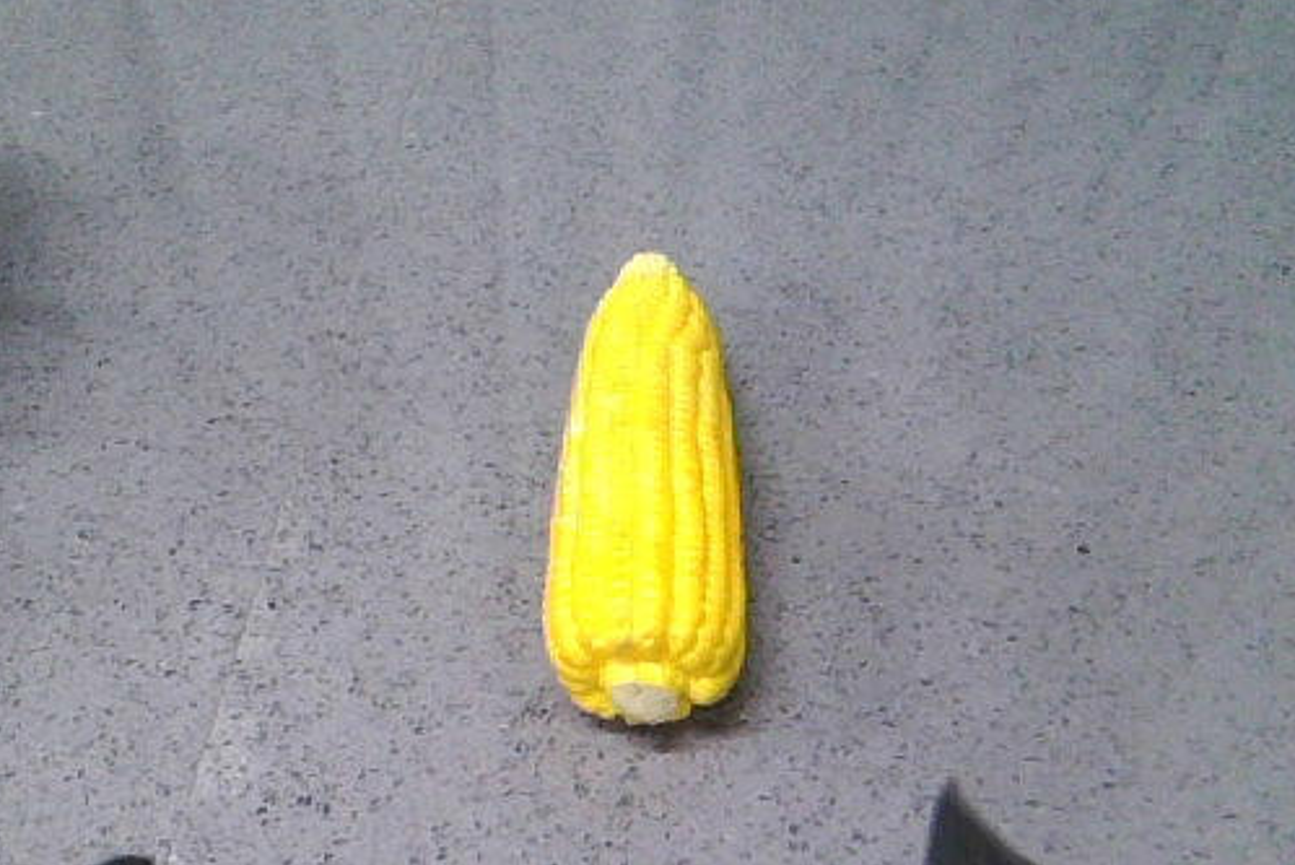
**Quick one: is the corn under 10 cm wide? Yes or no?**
Yes.

